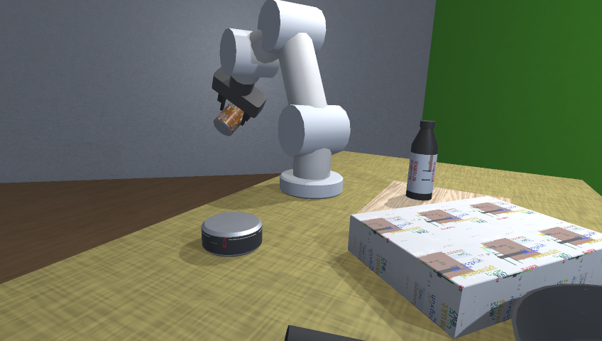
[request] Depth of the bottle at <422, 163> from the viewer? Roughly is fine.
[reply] 0.70 m.
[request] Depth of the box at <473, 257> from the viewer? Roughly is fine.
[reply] 0.35 m.
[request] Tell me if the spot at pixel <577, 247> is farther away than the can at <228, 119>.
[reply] No.
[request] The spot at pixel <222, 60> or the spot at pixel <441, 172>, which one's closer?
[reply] The spot at pixel <222, 60>.
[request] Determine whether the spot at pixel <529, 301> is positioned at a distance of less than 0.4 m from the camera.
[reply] Yes.
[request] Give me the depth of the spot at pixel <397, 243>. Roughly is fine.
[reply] 0.38 m.
